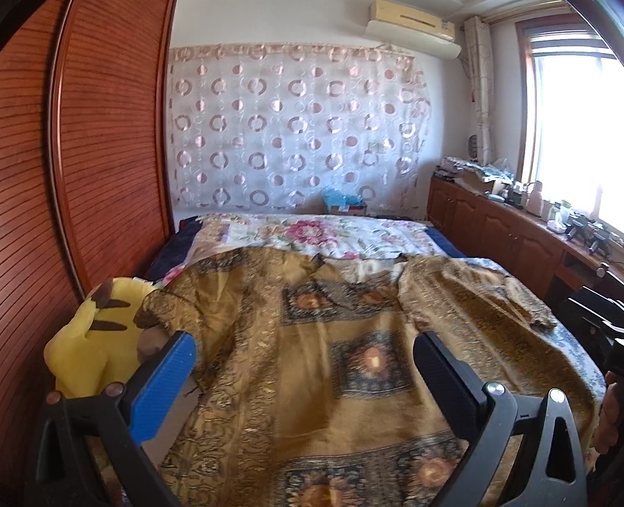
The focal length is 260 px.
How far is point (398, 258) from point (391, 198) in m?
1.880

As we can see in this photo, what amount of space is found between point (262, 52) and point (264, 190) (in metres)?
1.221

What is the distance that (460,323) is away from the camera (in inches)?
13.58

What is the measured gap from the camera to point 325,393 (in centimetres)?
23.8

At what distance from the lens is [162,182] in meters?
1.105

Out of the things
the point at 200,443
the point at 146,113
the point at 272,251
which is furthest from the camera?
the point at 146,113

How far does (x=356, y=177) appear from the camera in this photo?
216.6 centimetres

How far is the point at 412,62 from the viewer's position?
1.696m

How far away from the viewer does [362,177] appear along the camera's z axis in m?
2.167

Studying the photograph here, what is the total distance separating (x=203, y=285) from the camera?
36.5cm

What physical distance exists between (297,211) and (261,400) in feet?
6.851

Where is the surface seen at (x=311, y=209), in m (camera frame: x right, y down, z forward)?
(-0.005, -0.382, 2.249)

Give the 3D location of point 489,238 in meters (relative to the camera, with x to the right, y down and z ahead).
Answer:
(1.252, -0.111, 1.504)

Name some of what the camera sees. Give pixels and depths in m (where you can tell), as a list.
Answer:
- wooden wardrobe [77, 169]
- yellow plush toy [93, 337]: 0.349 m
- golden-brown patterned shirt [351, 358]: 0.280 m
- floral quilt [309, 236]: 1.303 m

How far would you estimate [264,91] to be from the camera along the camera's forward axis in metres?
1.758

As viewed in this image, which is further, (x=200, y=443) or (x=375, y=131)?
(x=375, y=131)

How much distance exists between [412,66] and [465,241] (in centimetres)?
159.5

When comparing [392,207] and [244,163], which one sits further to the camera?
[392,207]
